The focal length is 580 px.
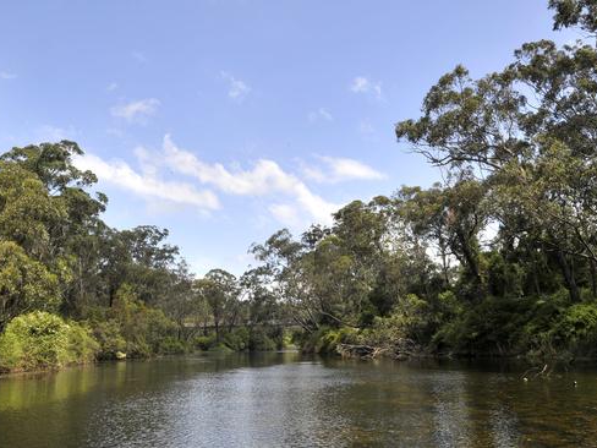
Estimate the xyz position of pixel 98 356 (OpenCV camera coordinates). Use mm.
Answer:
(-20382, 13536, 59264)

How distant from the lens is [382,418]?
55.4ft

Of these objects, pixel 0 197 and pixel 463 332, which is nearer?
pixel 0 197

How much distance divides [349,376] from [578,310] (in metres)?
14.4

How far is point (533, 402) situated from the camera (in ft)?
59.8

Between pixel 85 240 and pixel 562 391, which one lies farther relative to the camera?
pixel 85 240

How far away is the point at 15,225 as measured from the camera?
34070 mm

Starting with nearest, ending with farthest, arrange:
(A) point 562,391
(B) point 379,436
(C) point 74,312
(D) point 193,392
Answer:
(B) point 379,436 < (A) point 562,391 < (D) point 193,392 < (C) point 74,312

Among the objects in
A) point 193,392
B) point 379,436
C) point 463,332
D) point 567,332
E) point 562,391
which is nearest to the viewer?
point 379,436

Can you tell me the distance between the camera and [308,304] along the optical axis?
250 ft

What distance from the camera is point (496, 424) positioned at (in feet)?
49.1

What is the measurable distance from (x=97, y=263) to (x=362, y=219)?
109 feet

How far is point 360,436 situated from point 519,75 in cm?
3006

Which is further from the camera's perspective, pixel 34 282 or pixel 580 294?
pixel 580 294

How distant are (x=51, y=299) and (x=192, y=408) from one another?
46.1 feet

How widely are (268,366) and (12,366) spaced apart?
2031cm

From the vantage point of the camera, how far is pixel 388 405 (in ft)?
63.6

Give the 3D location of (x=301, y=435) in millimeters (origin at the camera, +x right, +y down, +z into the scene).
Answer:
(82, 5449, 14915)

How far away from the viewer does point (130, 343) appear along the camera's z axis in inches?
2545

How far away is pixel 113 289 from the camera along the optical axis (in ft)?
246

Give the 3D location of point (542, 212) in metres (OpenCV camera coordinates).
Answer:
(12.32, -0.59, 28.93)

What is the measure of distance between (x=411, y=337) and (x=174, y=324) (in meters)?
35.7

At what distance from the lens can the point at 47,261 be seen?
50.4 m
